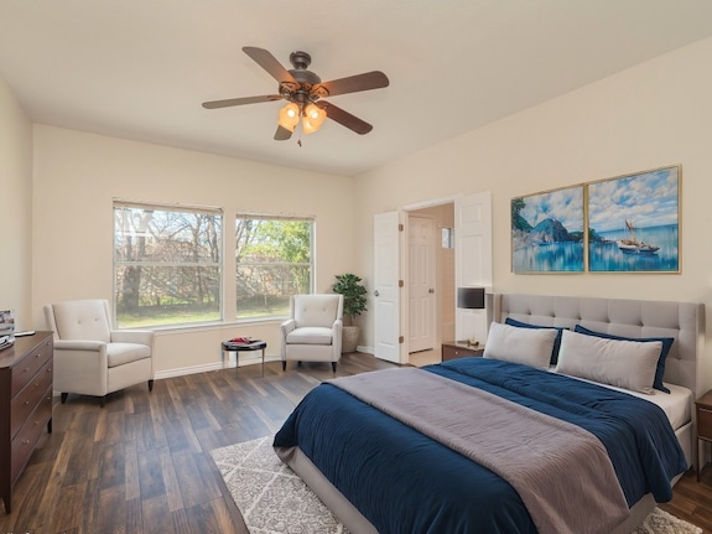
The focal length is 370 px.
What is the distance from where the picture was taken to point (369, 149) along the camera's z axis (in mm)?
4865

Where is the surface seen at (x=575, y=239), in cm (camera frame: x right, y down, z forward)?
(197, -24, 333)

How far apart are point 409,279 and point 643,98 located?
11.2 ft

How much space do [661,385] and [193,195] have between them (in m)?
5.14

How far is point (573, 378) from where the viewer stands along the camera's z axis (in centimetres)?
265

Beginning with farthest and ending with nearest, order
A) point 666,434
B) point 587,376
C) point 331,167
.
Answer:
point 331,167, point 587,376, point 666,434

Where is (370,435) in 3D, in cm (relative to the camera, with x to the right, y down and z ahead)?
(7, 85, 185)

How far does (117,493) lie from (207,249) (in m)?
3.34

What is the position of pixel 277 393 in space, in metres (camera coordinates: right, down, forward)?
(-0.86, 1.39, 4.01)

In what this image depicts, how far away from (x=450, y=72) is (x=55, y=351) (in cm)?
438

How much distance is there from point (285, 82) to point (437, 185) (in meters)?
2.79

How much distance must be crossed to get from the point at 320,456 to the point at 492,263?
2794 millimetres

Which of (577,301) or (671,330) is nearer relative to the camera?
(671,330)

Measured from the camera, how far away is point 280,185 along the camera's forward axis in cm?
557

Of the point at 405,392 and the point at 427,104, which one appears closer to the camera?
the point at 405,392

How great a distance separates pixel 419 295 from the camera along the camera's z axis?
5.91 m

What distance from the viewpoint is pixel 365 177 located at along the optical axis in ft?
19.7

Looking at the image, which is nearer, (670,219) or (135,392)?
(670,219)

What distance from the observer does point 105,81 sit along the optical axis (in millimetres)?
3058

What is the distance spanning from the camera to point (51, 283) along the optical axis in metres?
4.02

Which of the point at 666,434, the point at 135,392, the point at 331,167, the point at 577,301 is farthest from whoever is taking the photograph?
the point at 331,167

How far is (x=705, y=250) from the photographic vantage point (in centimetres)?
262

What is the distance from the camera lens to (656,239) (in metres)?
2.83
